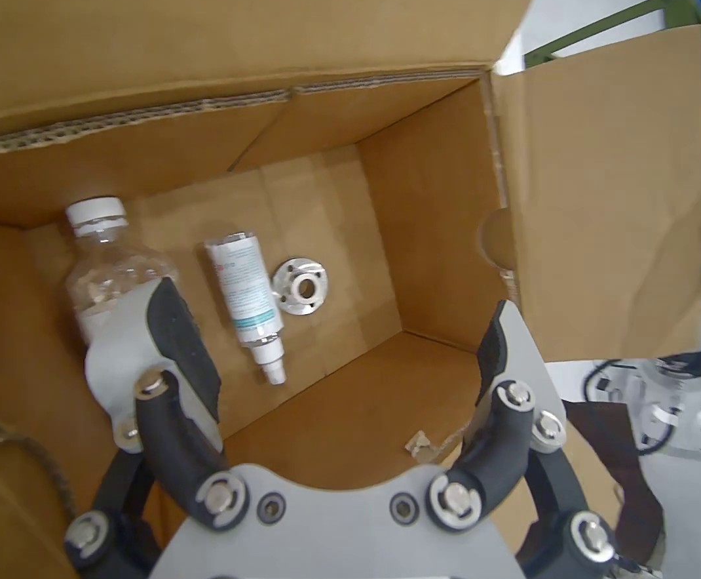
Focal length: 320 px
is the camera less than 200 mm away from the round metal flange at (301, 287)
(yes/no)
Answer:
no
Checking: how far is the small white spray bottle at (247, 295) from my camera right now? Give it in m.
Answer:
Its depth is about 0.254 m.
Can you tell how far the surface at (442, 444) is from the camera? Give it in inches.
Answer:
9.4 in, roughly.
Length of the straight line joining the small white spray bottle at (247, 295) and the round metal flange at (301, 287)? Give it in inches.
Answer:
About 2.7 in.
